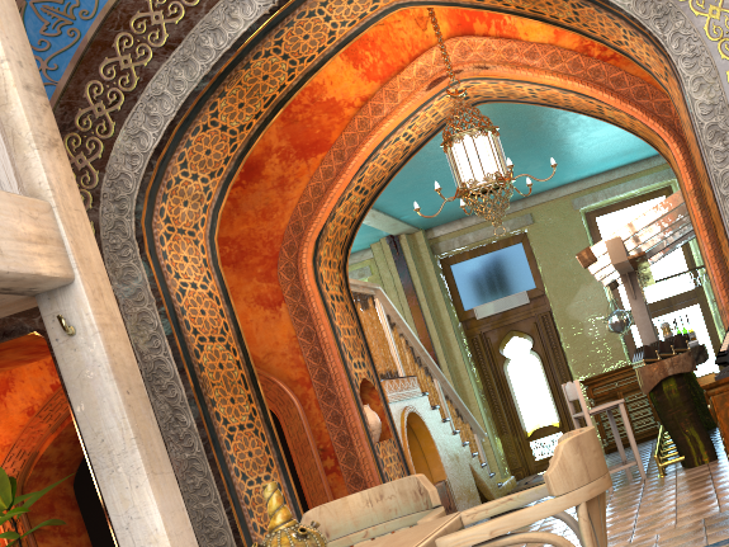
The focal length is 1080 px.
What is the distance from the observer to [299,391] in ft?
35.5

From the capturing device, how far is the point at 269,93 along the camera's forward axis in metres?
8.47

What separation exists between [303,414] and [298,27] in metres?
4.07

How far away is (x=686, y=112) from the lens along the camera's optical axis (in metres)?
7.13

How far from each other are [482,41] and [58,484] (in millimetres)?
5946

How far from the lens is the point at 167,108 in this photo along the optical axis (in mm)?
7691

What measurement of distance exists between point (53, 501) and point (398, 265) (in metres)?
7.45

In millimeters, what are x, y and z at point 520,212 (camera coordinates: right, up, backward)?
(2469, 1035, -18195)

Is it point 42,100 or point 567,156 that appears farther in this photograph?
point 567,156

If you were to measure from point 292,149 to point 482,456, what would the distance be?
6490 millimetres

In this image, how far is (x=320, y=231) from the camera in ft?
35.9

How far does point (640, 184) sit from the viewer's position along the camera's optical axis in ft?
57.8

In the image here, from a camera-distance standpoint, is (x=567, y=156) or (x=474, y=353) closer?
(x=567, y=156)

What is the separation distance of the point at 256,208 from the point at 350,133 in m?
1.11

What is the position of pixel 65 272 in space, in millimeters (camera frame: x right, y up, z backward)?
(-1242, -14, -5463)

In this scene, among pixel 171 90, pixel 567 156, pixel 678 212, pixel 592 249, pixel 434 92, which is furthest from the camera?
pixel 567 156

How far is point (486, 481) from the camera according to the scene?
1498cm

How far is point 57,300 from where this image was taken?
5.54 metres

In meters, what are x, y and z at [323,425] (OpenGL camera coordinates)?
(-0.34, -1.43, -10.74)

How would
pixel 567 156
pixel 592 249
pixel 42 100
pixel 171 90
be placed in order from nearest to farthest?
1. pixel 42 100
2. pixel 171 90
3. pixel 592 249
4. pixel 567 156

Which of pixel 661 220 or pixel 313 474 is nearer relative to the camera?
pixel 313 474

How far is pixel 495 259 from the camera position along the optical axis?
18.4 meters

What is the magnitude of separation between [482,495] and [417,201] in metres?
4.29
